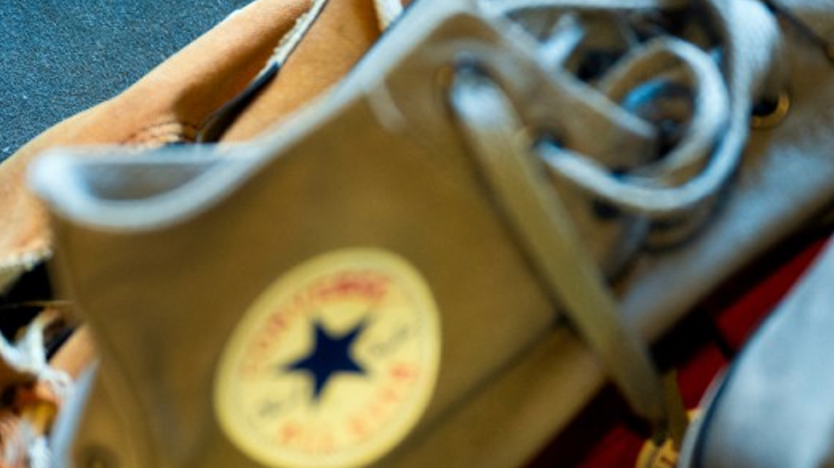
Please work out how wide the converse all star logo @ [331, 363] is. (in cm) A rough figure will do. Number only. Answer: 6
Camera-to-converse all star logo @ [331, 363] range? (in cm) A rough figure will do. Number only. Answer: 43
